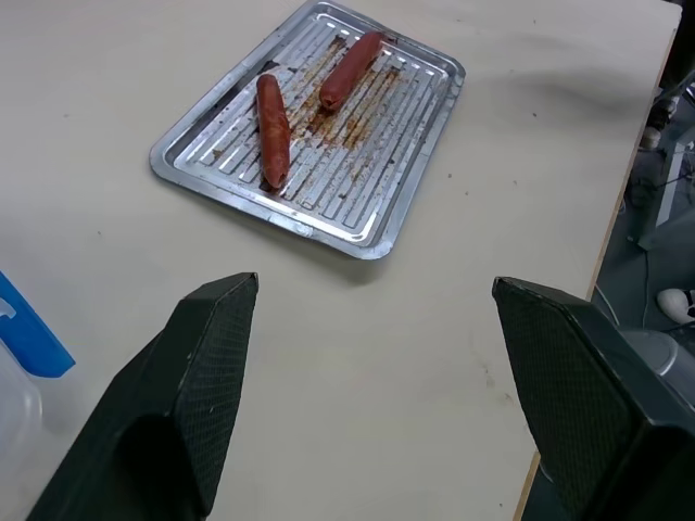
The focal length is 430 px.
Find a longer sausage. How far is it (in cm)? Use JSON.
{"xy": [274, 129], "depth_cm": 24.3}
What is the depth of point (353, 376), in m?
0.187
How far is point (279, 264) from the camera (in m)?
0.209
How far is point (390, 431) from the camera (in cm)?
17.7
